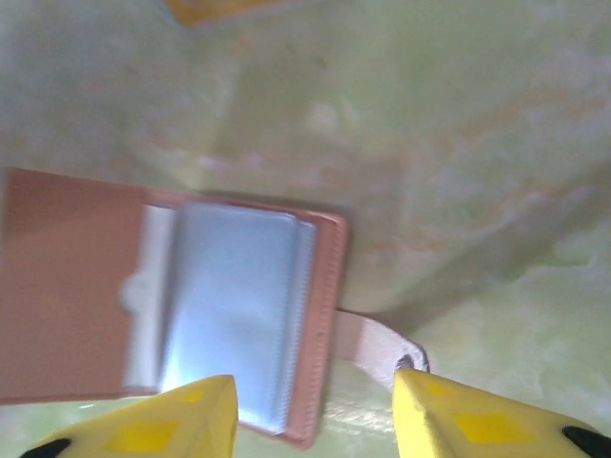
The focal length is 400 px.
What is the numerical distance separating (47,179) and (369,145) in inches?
5.48

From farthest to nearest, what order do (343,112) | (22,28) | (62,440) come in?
(22,28)
(343,112)
(62,440)

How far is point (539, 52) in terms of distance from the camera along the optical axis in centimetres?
15.0

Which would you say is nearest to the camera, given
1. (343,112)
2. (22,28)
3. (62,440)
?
(62,440)

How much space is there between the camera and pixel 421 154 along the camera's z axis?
16.5 cm

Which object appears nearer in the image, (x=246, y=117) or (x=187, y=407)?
(x=187, y=407)

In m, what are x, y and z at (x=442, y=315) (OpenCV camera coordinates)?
(0.056, 0.035, 0.161)

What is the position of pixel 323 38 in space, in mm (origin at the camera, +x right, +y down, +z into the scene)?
(8, -85, 179)

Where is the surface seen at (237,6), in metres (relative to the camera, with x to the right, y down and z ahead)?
(-0.032, -0.104, 0.187)

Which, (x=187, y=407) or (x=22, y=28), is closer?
(x=187, y=407)

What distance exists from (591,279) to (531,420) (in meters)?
0.104

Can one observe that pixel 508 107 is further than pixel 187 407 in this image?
Yes

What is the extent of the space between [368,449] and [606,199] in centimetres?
13.7

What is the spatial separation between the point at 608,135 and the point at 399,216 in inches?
3.14

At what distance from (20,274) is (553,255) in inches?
8.50

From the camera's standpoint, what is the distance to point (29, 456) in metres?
0.060

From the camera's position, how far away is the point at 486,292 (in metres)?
0.156

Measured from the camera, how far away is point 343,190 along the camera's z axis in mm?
175

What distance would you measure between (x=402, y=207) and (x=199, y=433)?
4.90 inches

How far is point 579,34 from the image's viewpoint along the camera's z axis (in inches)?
5.76

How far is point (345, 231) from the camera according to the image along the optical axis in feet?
0.569

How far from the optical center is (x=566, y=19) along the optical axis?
0.484 feet

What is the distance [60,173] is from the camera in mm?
231
